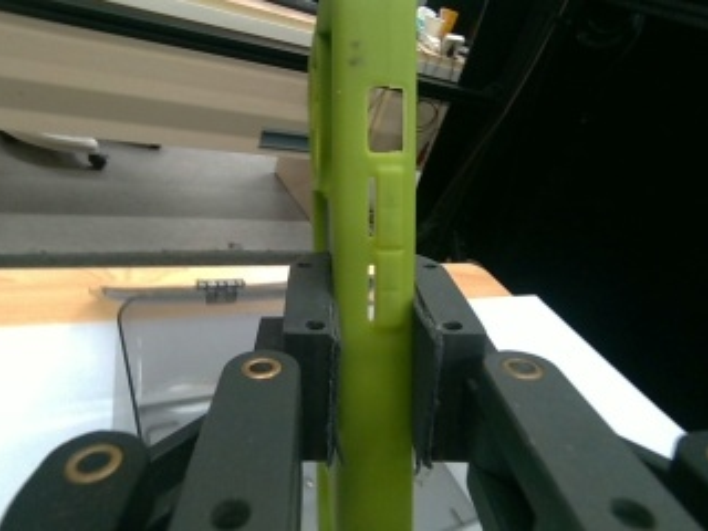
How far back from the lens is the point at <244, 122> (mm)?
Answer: 1431
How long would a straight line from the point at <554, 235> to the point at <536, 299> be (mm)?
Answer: 945
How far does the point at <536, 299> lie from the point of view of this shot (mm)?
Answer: 640
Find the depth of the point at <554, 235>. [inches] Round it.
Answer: 59
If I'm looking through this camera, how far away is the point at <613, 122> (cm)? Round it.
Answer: 134
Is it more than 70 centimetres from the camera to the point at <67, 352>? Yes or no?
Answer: No
